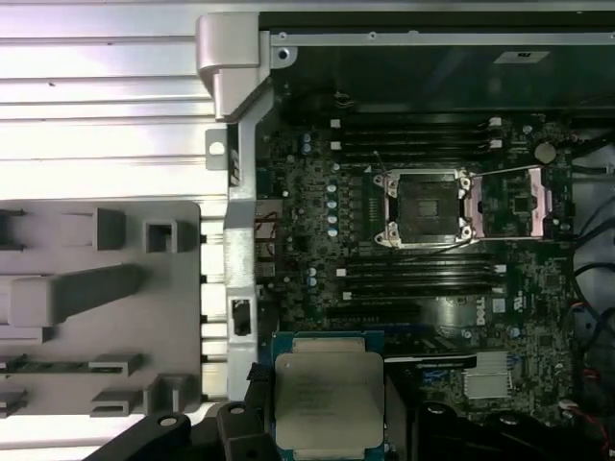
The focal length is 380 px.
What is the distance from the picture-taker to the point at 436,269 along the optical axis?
0.362m

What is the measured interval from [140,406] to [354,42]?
36.3 cm

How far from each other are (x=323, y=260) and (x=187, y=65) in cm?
23.5

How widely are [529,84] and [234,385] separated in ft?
1.020

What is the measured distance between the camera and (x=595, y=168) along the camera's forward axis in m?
0.380

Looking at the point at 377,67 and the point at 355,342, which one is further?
the point at 377,67

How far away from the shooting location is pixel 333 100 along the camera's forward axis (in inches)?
12.92

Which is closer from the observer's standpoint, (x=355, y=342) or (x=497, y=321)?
(x=355, y=342)

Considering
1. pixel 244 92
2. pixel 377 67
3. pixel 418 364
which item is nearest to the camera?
pixel 244 92

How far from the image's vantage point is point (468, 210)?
14.03 inches

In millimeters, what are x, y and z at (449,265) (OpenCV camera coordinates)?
(135, 29, 362)

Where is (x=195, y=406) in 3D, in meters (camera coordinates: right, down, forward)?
(-0.110, 0.169, 0.372)

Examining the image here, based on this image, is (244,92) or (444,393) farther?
(444,393)

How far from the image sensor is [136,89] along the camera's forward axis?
374 millimetres

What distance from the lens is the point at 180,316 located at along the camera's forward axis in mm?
371

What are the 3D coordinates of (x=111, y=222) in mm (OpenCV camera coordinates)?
(-181, -12, 351)

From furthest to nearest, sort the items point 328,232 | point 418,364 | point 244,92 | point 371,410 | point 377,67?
point 328,232
point 418,364
point 377,67
point 244,92
point 371,410

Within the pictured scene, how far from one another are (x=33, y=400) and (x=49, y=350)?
0.171 feet

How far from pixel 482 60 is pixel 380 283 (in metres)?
0.202

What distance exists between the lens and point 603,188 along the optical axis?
382mm

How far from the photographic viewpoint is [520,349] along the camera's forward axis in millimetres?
366

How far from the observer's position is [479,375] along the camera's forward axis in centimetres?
35.8

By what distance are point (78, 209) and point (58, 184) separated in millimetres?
35
